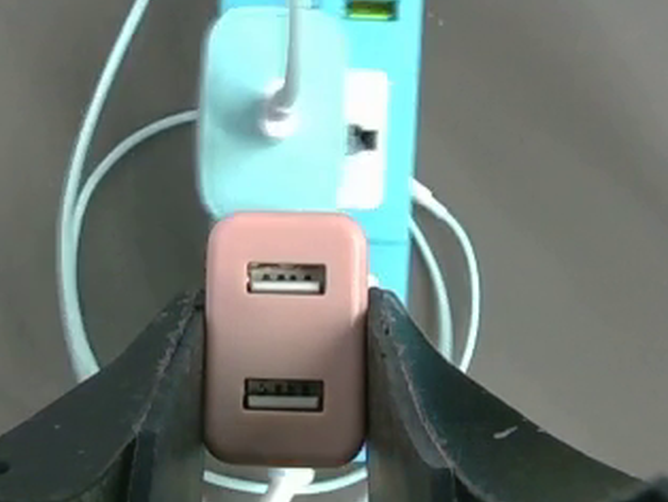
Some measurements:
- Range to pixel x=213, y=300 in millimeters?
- around 130 mm
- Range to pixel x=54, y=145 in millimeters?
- around 259 mm
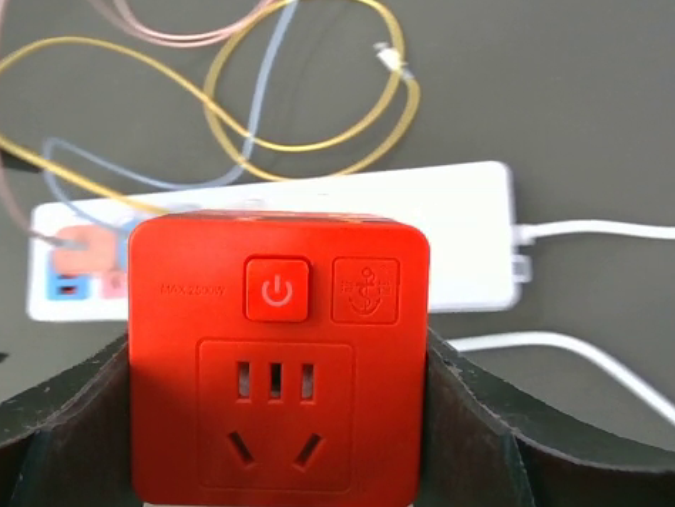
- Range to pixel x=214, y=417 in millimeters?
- around 110 mm
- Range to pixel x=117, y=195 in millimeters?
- around 348 mm
